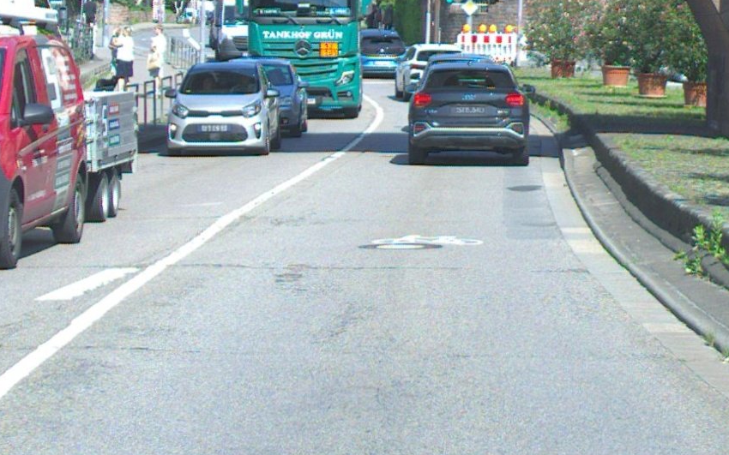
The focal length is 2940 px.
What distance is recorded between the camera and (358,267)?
22760mm

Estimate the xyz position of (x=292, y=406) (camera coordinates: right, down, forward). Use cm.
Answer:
(-35, 85, 1407)

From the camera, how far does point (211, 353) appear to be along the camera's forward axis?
16.4m

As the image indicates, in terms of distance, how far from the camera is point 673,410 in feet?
45.6

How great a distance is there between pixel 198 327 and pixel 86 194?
744cm

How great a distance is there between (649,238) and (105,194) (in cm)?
485

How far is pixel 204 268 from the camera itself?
22.5 metres

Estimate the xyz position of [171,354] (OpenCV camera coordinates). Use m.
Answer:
(-1.07, 0.70, 16.31)

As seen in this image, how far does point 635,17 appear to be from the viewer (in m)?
75.2

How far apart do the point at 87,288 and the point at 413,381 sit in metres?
6.10

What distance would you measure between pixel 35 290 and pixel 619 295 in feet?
13.5

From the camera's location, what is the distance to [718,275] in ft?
70.1

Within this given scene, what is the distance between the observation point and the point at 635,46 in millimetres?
75556

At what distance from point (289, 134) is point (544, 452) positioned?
34077 mm

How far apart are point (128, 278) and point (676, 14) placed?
42.1 m

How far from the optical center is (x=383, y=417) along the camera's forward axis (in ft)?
44.8

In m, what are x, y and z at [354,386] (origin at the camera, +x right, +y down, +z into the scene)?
(-0.05, 0.80, 14.83)

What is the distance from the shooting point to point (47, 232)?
23.5 meters
